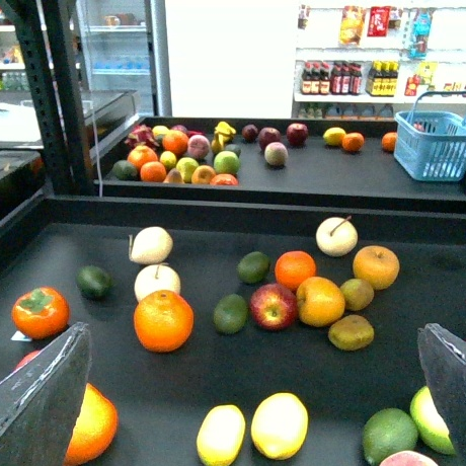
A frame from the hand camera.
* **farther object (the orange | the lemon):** The orange
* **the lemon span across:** 7.3 cm
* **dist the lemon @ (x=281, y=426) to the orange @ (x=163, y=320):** 23.6 cm
